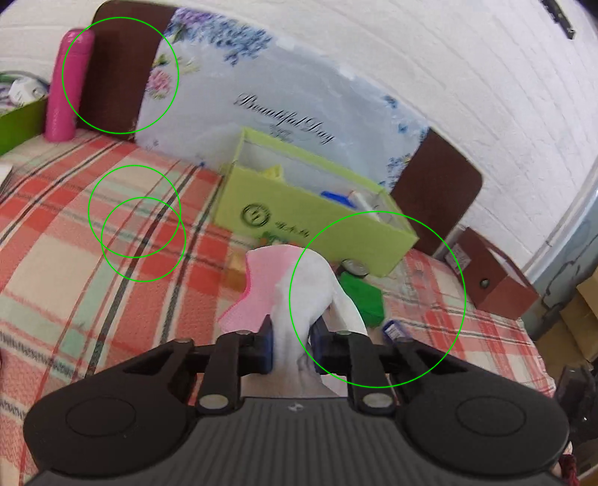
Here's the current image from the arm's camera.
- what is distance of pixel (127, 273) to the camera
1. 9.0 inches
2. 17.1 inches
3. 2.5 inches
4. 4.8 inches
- 1. 9.0 inches
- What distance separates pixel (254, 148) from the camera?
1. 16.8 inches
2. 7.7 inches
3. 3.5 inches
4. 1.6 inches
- 1. 16.8 inches
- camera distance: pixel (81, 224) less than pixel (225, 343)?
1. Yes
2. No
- 2. No
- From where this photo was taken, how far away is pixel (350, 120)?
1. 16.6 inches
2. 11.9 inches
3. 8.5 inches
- 1. 16.6 inches
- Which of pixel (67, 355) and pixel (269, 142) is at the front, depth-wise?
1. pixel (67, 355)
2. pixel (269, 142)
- 1. pixel (67, 355)
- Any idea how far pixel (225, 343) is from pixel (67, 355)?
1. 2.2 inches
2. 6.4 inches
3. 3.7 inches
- 2. 6.4 inches
